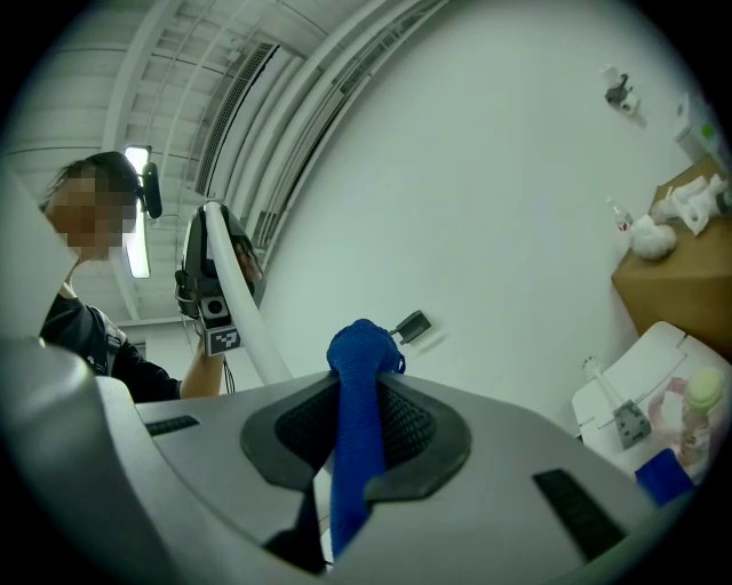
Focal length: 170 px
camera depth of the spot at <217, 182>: 102 centimetres
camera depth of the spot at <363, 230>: 104 centimetres
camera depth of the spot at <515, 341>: 57 centimetres
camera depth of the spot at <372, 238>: 100 centimetres
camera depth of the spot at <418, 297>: 85 centimetres
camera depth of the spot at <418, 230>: 83 centimetres
